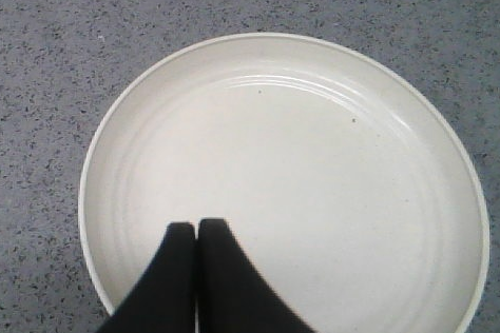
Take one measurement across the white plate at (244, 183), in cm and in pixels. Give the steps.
Physical size ≈ 19.5 cm
Edges: (91, 144), (488, 246)
Apparent size = √((488 − 91)² + (246 − 144)²) = 410 px
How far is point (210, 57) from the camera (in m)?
0.308
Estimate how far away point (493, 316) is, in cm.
25.3
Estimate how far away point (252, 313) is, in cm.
7.9
